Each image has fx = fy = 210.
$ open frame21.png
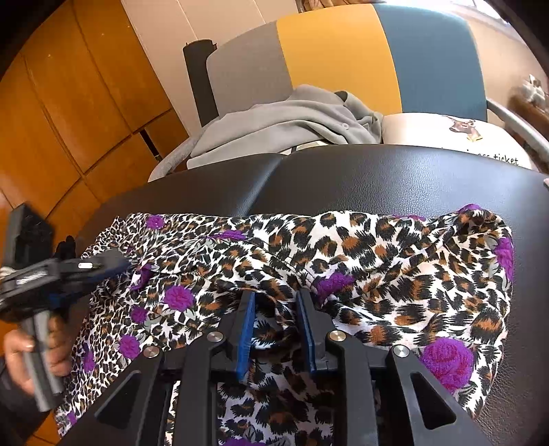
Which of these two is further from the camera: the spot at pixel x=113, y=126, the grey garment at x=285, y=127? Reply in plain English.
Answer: It would be the spot at pixel x=113, y=126.
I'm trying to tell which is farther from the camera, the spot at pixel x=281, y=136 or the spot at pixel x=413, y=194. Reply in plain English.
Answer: The spot at pixel x=281, y=136, by depth.
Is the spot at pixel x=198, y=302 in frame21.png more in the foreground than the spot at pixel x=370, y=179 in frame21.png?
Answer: yes
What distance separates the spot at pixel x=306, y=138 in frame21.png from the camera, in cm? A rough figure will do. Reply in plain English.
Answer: I'd say 51 centimetres.
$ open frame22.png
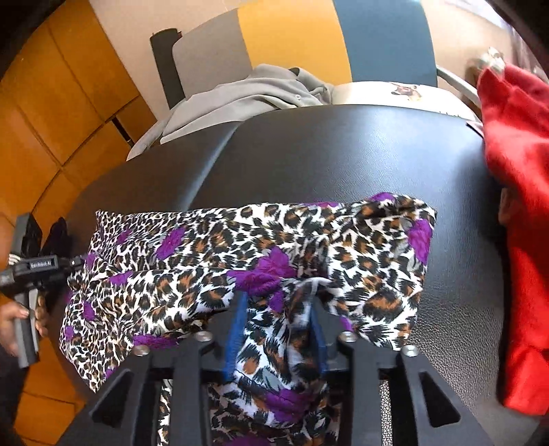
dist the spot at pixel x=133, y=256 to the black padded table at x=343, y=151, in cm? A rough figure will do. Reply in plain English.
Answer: ~26 centimetres
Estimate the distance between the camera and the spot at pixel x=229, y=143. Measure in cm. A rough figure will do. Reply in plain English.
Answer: 30 centimetres, roughly.
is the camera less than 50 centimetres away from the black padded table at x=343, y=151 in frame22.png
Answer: yes
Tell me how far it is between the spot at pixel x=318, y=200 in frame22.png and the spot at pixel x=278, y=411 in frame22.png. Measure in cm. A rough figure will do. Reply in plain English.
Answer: Around 16 centimetres, point to point.
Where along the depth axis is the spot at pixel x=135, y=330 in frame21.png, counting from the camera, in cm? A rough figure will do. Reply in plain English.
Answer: 15 centimetres from the camera.
